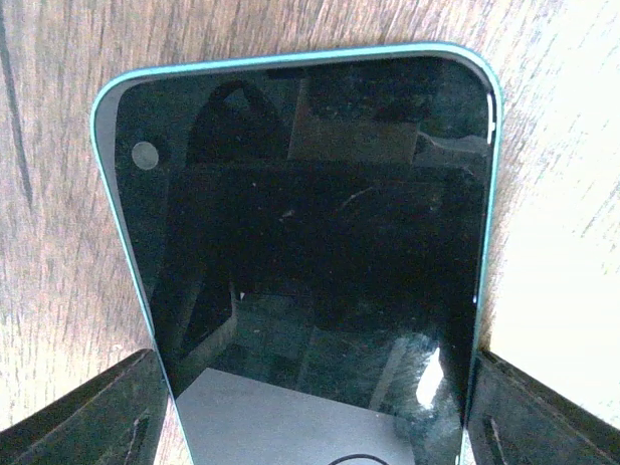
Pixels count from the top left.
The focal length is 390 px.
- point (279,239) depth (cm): 7.9
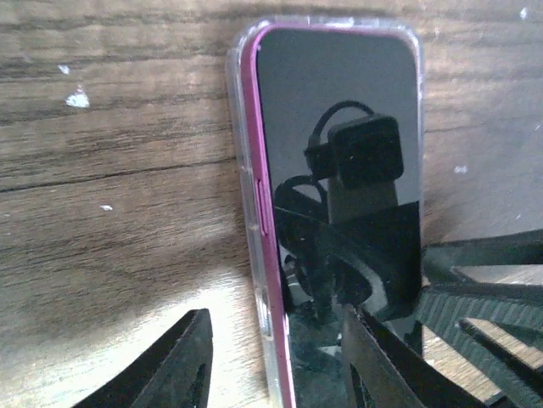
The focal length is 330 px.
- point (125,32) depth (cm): 9.0
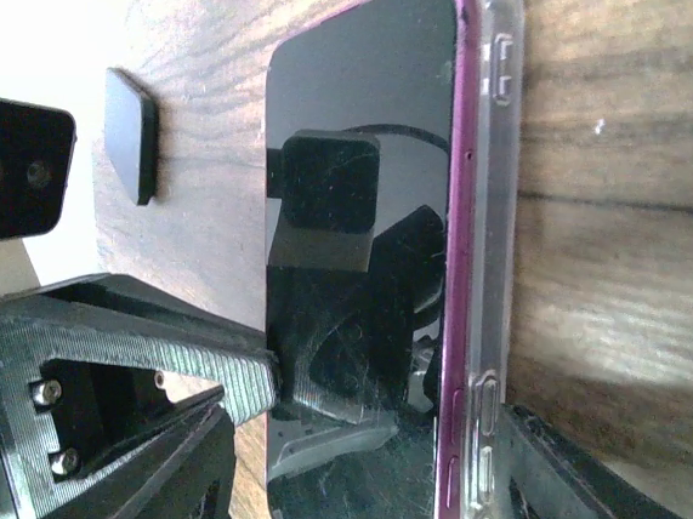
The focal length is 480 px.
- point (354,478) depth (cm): 11.6
